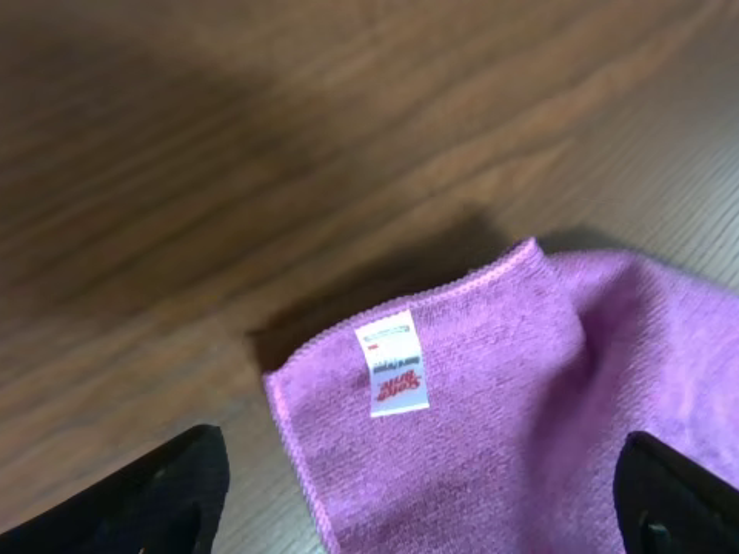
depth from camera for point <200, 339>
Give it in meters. Maybe 0.177 meters.
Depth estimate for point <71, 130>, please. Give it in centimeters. I'd estimate 17.4 centimeters.
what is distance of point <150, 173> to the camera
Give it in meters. I'd estimate 0.179 meters.
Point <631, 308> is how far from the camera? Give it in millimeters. Looks like 188 millimeters.
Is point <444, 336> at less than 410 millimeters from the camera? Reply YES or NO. YES
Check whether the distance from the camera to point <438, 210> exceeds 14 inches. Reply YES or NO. NO
